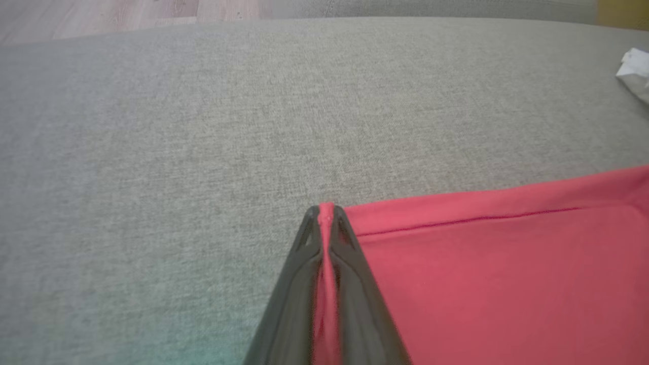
Tell me the distance between the camera and the point at (203, 168). Measure in inches. Answer: 4.4 inches
Tell me the distance between the camera and the point at (378, 34). Measure in inches. Answer: 7.5 inches
Tell me the distance between the camera and the point at (580, 39). Measure in inches. Answer: 8.4 inches
Tell me the distance between the camera and the point at (245, 246). Measure in inches. Answer: 3.8 inches
Tell me the distance between the camera and the point at (439, 27). Measure in inches. Answer: 8.2 inches
Tell me the distance between the camera and the point at (113, 89). Measure in inches. Answer: 5.3 inches
please estimate depth for the point at (214, 275)
Measure in inches. Answer: 3.6 inches
